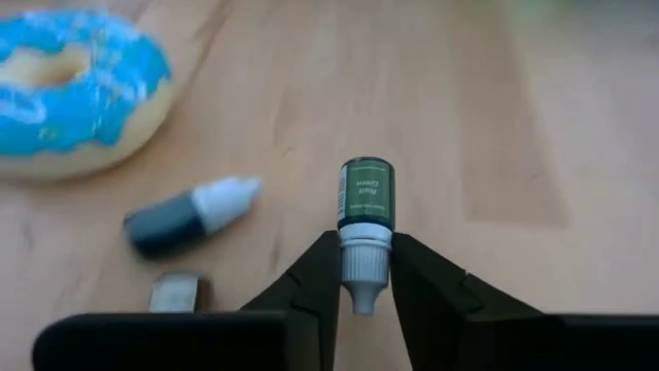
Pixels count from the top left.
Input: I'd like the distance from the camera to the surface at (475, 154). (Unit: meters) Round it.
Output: 0.17
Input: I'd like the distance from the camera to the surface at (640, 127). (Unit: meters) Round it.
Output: 0.19
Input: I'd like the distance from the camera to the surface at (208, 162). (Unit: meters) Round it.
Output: 0.15
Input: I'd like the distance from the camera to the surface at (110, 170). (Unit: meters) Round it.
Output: 0.14
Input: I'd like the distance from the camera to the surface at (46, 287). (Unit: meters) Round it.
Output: 0.11
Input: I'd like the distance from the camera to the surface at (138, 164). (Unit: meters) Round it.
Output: 0.14
